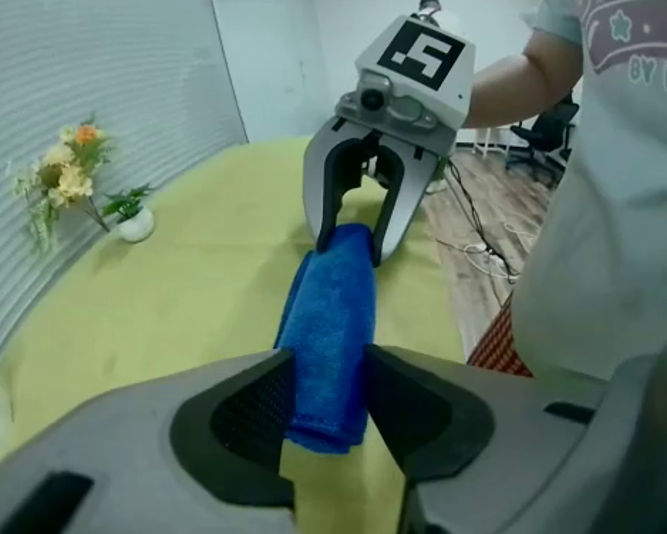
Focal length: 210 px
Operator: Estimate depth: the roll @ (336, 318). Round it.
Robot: 12 centimetres
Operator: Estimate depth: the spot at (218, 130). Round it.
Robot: 64 centimetres
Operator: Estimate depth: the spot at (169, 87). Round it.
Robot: 40 centimetres
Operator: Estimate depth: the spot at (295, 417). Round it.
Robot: 10 centimetres
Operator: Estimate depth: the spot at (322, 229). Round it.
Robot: 16 centimetres
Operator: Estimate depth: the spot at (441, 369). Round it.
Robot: 8 centimetres
